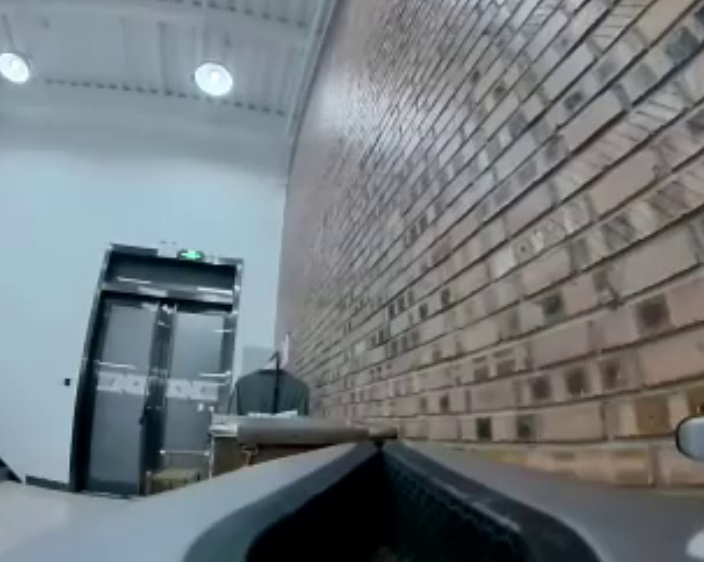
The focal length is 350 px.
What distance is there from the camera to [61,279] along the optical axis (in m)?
3.775

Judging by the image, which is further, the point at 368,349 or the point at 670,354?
the point at 368,349

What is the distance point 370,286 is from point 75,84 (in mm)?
6431

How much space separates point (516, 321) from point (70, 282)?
5.031m

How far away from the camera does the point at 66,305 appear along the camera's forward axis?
146.26 inches

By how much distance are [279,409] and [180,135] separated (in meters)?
4.789

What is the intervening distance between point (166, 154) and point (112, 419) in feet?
12.267

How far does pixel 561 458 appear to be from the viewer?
1.441 feet

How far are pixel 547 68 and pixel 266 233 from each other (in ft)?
15.439

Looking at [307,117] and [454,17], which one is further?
[307,117]

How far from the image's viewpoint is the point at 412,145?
108.2cm

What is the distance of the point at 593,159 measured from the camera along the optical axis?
44.4 centimetres

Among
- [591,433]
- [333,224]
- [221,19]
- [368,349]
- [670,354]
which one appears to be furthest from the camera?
[221,19]

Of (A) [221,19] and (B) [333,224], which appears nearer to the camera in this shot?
(B) [333,224]

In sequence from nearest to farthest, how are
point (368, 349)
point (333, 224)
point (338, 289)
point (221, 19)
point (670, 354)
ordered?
point (670, 354)
point (368, 349)
point (338, 289)
point (333, 224)
point (221, 19)

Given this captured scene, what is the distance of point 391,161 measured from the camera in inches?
49.04

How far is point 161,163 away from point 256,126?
5.490 ft

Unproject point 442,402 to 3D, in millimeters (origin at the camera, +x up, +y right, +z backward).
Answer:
(-283, 207, -766)

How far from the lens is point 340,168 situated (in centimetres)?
201.7

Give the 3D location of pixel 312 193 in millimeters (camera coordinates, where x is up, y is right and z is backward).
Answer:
(727, -332, -2864)

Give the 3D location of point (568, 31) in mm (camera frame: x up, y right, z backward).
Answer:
(451, 381, -483)

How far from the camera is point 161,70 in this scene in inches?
179.52

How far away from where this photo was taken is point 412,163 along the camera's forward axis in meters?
1.067
